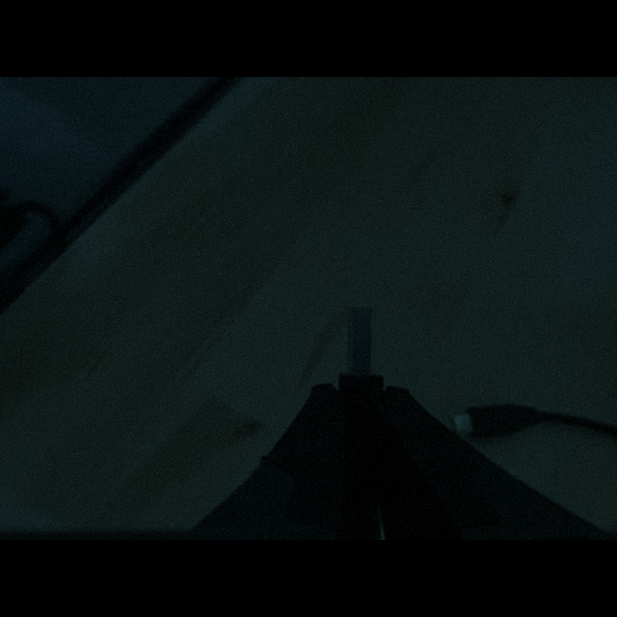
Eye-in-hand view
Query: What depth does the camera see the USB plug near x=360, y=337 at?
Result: The camera is 11 cm from the USB plug near x=360, y=337.
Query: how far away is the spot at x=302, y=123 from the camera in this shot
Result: About 34 cm.
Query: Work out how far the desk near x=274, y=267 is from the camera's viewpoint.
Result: That's 28 cm.
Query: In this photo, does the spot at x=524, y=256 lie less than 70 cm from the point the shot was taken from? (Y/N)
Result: Y
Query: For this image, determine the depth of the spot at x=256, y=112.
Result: It's 34 cm away.
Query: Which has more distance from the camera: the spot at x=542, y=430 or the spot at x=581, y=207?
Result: The spot at x=581, y=207.
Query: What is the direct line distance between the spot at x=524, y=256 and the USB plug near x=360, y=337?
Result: Looks like 21 cm.
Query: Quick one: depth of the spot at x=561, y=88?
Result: Somewhere near 36 cm.
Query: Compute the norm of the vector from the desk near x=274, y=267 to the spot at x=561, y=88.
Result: Close to 23 cm.
